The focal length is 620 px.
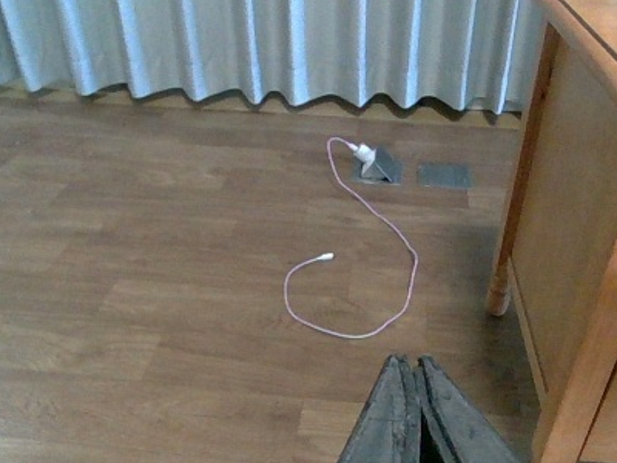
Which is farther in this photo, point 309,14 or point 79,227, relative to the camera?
point 309,14

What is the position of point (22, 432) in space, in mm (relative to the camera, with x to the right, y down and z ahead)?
(-379, 268, 820)

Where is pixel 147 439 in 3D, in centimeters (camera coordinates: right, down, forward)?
(-21.2, 27.4, 80.8)

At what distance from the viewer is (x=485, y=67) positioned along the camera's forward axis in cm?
170.7

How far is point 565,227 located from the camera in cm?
62.2

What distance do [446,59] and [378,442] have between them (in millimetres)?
1746

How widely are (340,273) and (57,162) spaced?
797mm

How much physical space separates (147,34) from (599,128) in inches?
57.11

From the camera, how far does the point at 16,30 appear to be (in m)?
1.726

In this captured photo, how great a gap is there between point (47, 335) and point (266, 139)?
814mm

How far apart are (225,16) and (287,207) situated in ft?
2.144

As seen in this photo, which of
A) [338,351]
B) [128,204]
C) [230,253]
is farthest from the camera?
[128,204]

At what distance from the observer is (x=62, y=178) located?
1.435 meters

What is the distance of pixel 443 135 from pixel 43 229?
1.011 metres

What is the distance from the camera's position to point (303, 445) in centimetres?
79.6

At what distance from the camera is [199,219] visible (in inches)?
50.49

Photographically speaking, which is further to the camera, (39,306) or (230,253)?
(230,253)

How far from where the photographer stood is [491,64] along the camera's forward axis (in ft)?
5.562

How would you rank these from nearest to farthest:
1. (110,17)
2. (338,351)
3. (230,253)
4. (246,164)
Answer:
(338,351) → (230,253) → (246,164) → (110,17)

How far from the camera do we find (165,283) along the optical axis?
43.19 inches

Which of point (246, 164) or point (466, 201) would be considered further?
point (246, 164)

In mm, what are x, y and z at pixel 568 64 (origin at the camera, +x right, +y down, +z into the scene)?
(277, -178, 649)

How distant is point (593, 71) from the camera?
505 millimetres
